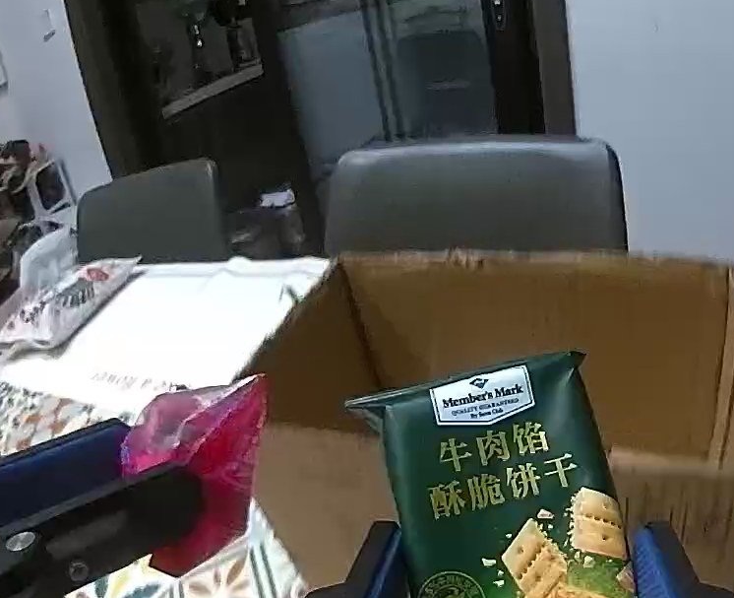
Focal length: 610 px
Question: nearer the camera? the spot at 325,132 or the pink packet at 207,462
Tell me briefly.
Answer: The pink packet at 207,462, it seems.

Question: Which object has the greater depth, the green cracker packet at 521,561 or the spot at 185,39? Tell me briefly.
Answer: The spot at 185,39, I'd say.

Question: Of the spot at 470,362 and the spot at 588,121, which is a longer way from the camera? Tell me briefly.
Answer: Looks like the spot at 588,121.

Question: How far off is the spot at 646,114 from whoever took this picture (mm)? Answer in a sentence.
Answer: I'd estimate 1176 mm.

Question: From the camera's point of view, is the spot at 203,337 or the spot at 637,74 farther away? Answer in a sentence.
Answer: That would be the spot at 637,74.

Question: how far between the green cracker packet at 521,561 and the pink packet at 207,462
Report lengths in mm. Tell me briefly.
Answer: roughly 79 mm

